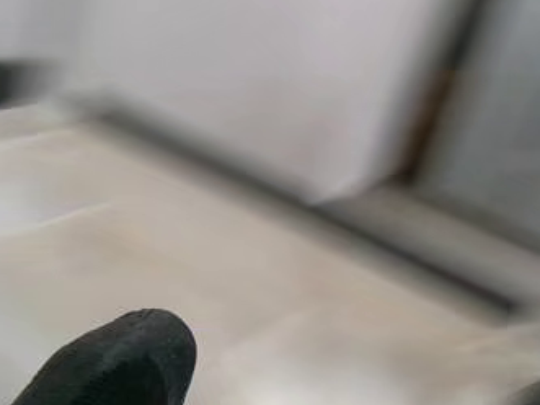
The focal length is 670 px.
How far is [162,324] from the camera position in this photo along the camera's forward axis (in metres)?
0.09

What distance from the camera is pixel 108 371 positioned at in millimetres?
76

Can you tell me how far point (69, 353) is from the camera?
0.08 m

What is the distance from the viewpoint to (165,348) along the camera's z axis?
0.295 feet

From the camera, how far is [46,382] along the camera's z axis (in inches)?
2.91
